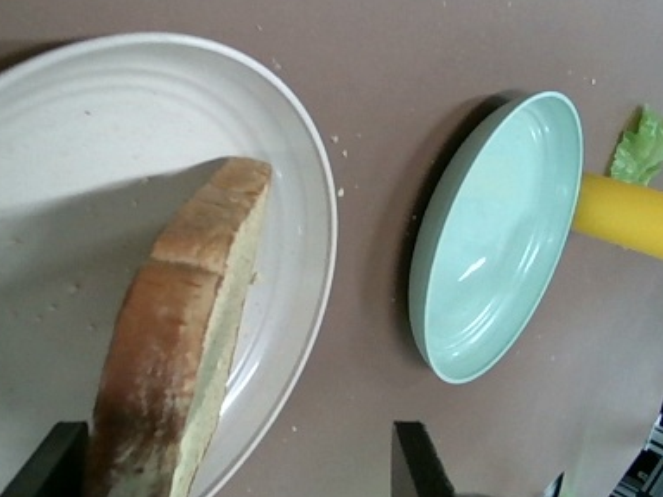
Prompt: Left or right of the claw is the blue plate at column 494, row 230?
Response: Right.

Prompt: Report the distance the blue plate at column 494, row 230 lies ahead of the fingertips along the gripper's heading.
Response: About 31 centimeters.

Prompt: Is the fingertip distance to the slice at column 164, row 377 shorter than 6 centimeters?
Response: Yes.

